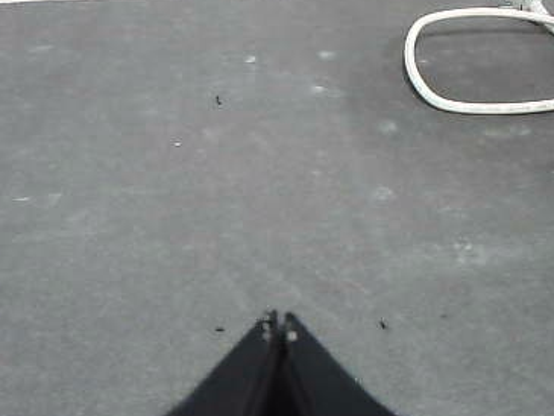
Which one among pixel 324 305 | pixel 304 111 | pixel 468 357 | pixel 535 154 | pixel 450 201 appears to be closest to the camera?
pixel 468 357

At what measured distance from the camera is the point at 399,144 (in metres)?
0.443

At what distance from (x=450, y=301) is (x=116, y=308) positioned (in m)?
0.154

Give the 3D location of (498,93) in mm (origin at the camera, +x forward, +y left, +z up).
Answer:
(505, -162, 84)

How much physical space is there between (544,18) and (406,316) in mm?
399

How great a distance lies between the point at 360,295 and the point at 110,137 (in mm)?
225

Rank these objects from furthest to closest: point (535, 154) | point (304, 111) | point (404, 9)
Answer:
point (404, 9) → point (304, 111) → point (535, 154)

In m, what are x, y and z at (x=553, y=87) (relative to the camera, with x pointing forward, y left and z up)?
(0.509, -0.204, 0.089)

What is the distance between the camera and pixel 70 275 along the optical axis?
1.119 feet

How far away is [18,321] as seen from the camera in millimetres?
315

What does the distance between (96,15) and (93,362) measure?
1.581 feet

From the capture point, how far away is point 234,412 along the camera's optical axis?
0.301 feet

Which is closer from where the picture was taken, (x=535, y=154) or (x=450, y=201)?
(x=450, y=201)

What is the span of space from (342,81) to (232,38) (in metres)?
0.137

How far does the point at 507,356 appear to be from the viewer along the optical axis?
0.288 metres

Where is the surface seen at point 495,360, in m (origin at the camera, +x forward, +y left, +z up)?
(0.286, -0.090, -0.063)

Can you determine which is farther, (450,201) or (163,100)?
(163,100)

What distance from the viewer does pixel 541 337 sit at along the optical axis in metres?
0.296

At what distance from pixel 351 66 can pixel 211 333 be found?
0.316 meters

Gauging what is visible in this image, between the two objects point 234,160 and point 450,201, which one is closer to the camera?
point 450,201

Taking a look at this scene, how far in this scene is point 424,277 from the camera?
1.090 feet

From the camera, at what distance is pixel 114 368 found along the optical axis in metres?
0.289

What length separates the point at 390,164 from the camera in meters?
0.423
